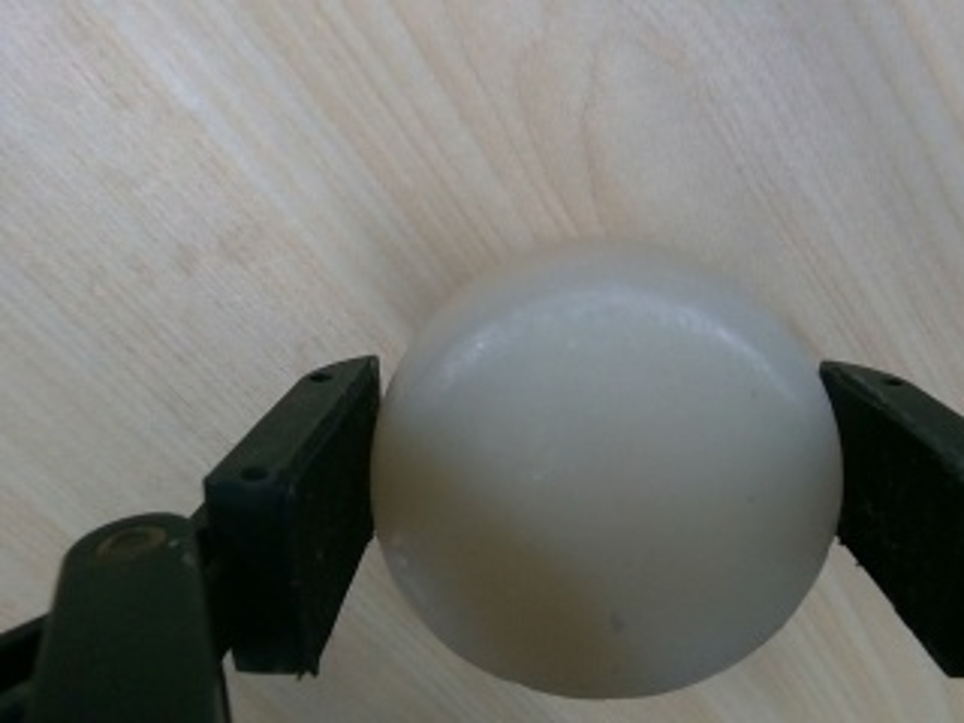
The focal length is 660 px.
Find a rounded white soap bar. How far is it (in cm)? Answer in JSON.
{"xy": [607, 444], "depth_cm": 7.5}
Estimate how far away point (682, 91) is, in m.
0.128
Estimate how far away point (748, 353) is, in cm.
7.6
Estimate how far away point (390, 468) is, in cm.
8.1
